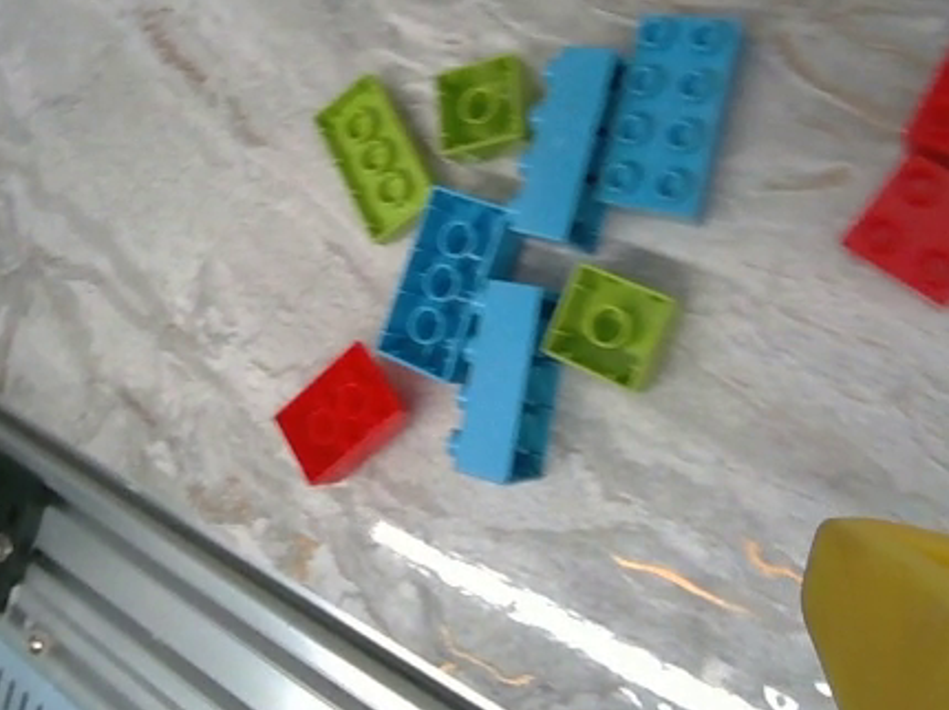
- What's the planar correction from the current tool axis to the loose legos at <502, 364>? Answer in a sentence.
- Aligning the claw with the loose legos at <502, 364> in the gripper's own frame takes 4.0 cm right and 8.0 cm down.
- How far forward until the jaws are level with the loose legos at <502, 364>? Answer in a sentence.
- Along the gripper's pointing direction, the loose legos at <502, 364> lies ahead of the fingertips by 16.3 cm.
